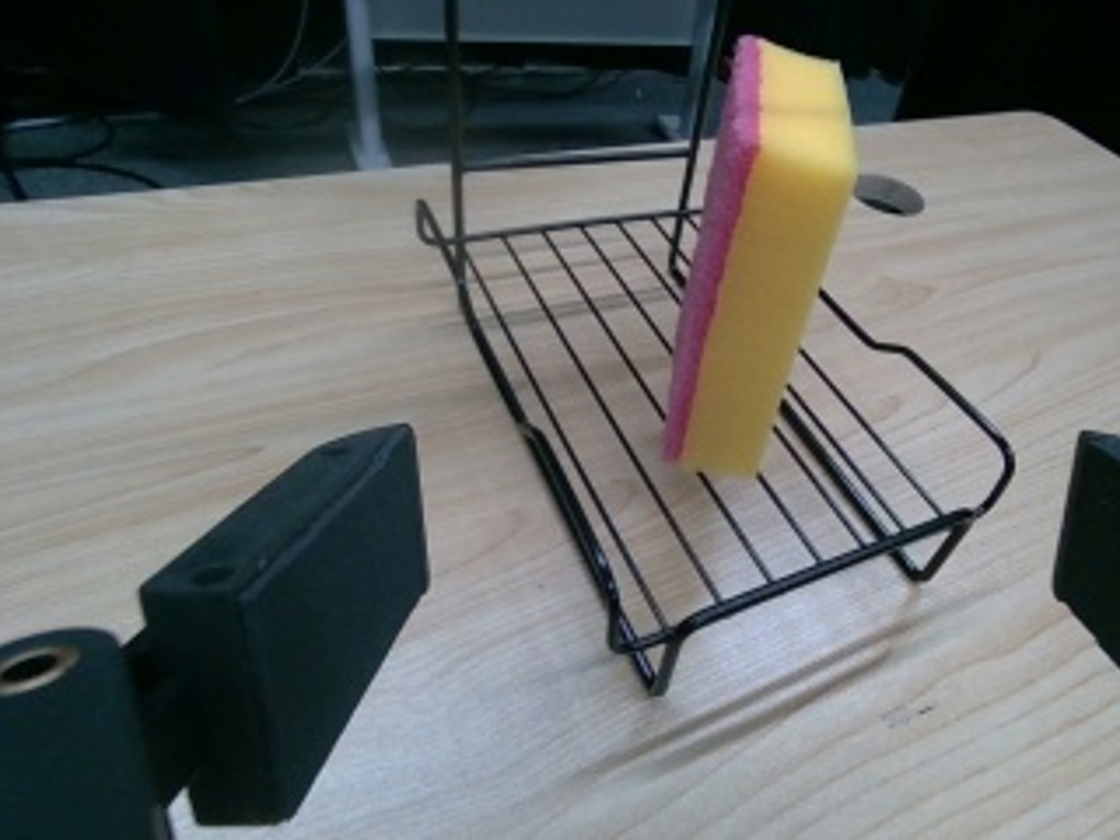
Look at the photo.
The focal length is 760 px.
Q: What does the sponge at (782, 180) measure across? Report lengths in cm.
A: 3.2 cm.
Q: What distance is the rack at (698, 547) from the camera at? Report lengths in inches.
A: 10.5 in.
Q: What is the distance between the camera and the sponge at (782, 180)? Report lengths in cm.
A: 17.1 cm.
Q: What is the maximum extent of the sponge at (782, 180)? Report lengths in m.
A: 0.122 m.
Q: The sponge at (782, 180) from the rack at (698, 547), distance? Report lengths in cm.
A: 13.8 cm.
